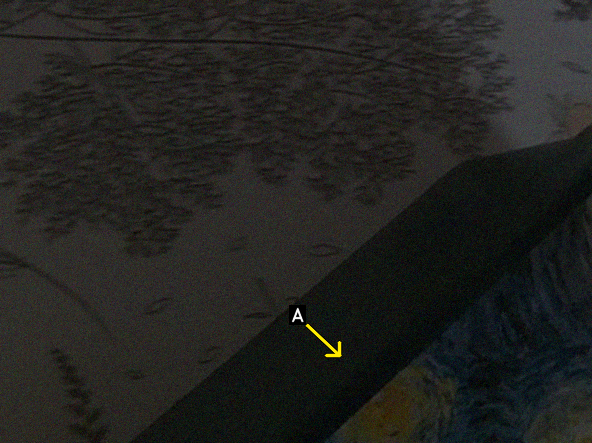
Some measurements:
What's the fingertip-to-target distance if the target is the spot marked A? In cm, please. 0.6 cm.
